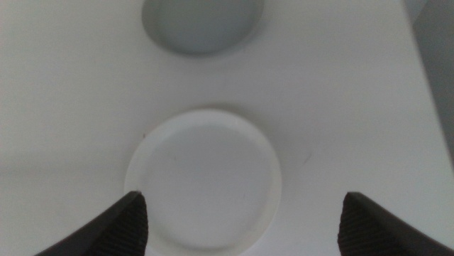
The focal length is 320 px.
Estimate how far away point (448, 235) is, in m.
0.347
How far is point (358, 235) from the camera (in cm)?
10.3
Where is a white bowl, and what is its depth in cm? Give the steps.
Location: (204, 177)
Edges: (124, 182), (281, 182)
Size in pixels = 281 - 124 = 157 px
True size ≈ 19.6 cm
Depth = focal length × true size / size in pixels = 320 × 19.6 / 157 = 39.9 cm
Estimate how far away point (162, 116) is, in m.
0.439
